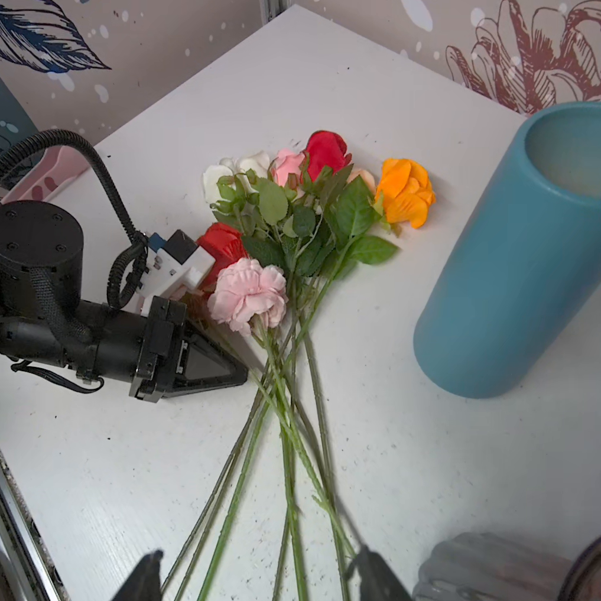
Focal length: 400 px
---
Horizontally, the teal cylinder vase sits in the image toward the right.
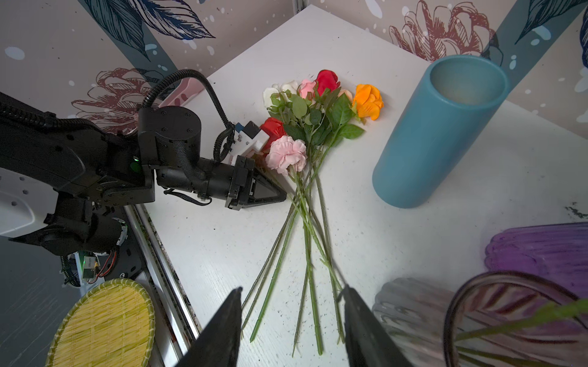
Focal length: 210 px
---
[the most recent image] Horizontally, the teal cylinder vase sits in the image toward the right.
